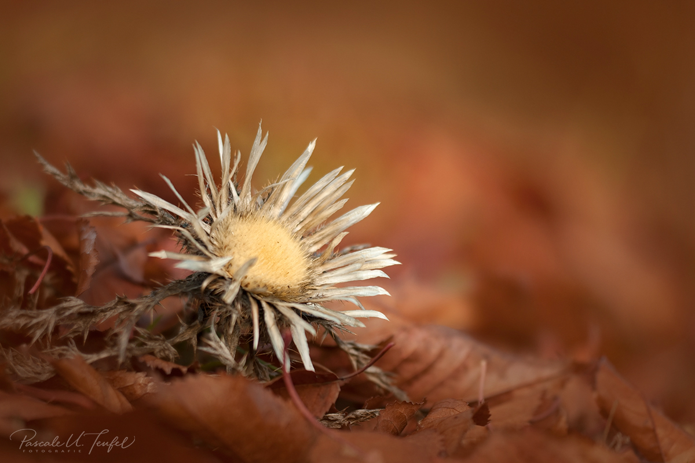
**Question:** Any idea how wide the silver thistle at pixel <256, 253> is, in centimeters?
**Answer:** 6.8cm

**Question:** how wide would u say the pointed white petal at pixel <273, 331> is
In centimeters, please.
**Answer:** 0.3cm

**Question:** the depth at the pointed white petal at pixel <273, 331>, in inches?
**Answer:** 5.5in

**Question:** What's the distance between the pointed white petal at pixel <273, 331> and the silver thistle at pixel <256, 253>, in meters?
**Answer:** 0.025m

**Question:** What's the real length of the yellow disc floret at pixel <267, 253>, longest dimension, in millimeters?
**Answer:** 30mm

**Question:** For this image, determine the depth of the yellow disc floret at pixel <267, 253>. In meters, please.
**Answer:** 0.155m

